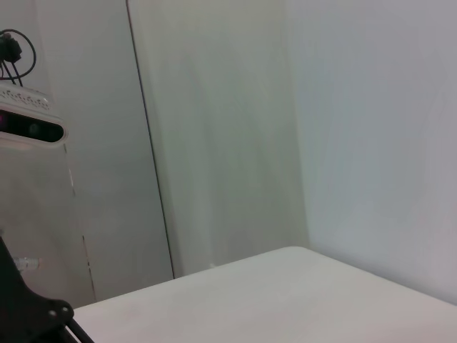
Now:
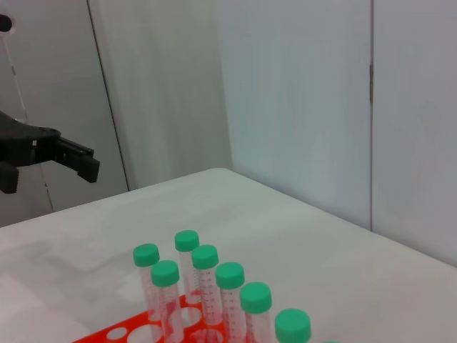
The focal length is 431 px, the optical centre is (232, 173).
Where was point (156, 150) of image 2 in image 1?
[207, 229]
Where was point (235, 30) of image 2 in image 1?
[314, 87]
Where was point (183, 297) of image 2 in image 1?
out of view
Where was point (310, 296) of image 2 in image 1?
out of view
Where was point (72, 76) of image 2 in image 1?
[122, 153]
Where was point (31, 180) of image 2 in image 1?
[75, 263]
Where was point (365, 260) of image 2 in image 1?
out of view
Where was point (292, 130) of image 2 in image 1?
[396, 200]
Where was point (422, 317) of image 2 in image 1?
out of view
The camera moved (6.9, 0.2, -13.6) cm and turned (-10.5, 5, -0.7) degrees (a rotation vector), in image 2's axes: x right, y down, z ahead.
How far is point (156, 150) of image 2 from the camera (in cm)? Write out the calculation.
Match in image 1: (207, 229)
Lens distortion: small
Corrected for the turn = (207, 229) rotated by (10.5, -5, 0.7) degrees = (169, 149)
Shift in x = 169 - 156 = 13 px
Pixels from centre = 169 - 232 = -63 px
Depth = (focal length × move right - pixels from centre × move ahead) / shift = (431 × 6.9 - (-63) × (-13.6)) / 13 = (2973.9 - 856.8) / 13 = 2117.1 / 13 = 162.9 cm
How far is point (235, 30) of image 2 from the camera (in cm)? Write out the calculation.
Match in image 1: (314, 87)
Lens distortion: small
Corrected for the turn = (314, 87) rotated by (10.5, -5, 0.7) degrees = (280, 3)
Shift in x = 280 - 235 = 45 px
Pixels from centre = 280 - 232 = 48 px
Depth = (focal length × move right - pixels from centre × move ahead) / shift = (431 × 6.9 - 48 × (-13.6)) / 45 = (2973.9 - (-652.8)) / 45 = 3626.7 / 45 = 80.6 cm
